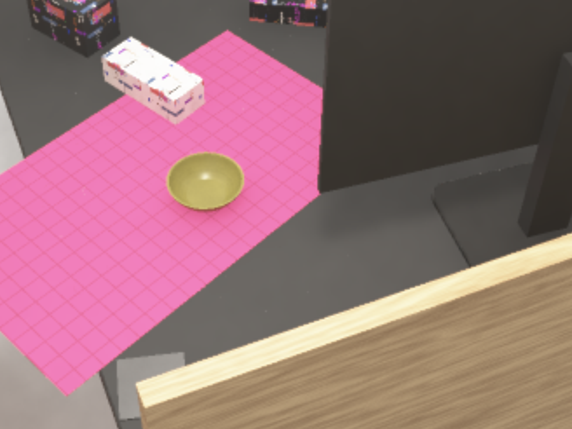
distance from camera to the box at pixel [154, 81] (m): 1.39
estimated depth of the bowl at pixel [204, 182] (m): 1.33
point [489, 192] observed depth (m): 1.32
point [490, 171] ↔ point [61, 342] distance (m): 0.58
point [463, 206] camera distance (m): 1.30
